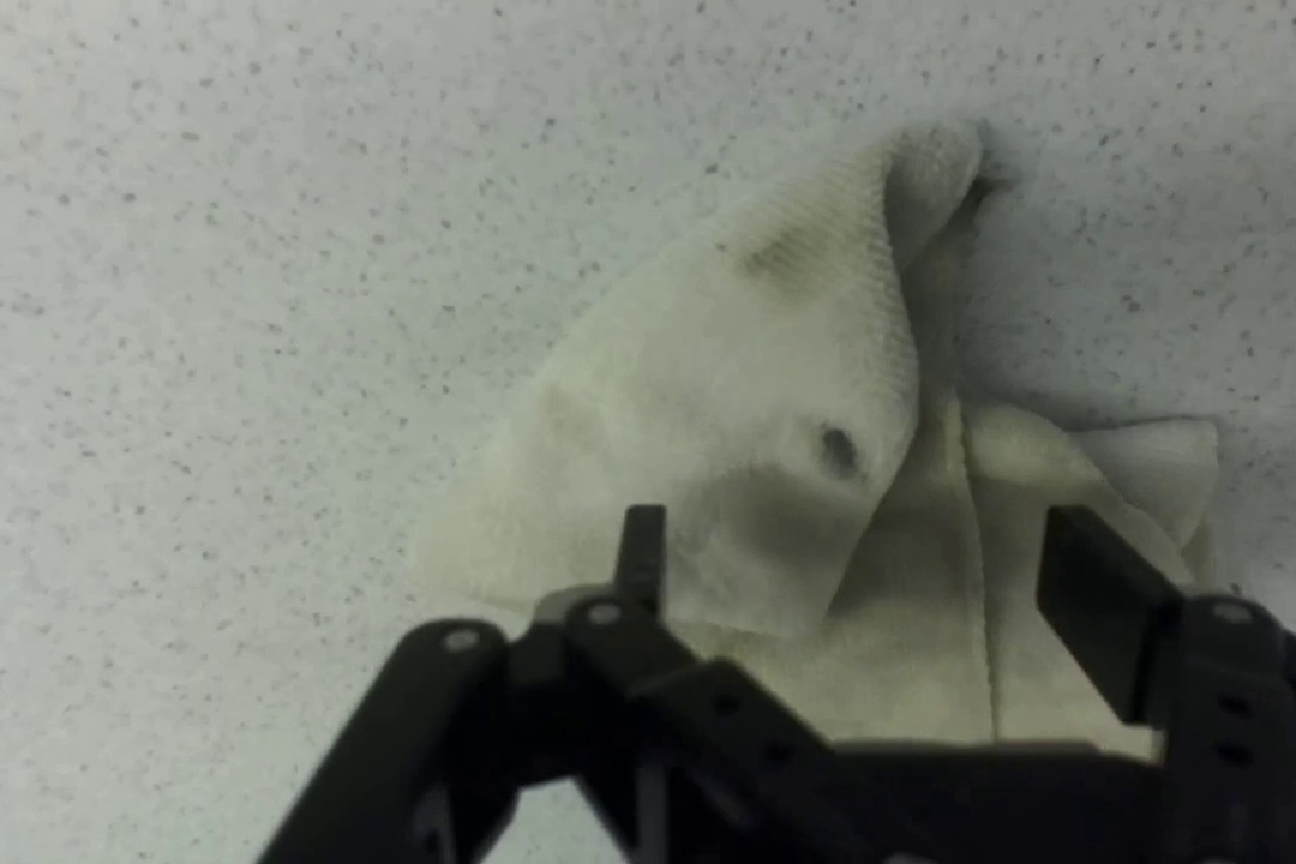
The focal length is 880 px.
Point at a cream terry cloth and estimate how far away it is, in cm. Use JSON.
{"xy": [743, 397], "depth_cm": 18.6}
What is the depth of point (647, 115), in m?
0.183
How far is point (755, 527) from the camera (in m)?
0.192
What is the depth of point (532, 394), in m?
0.201
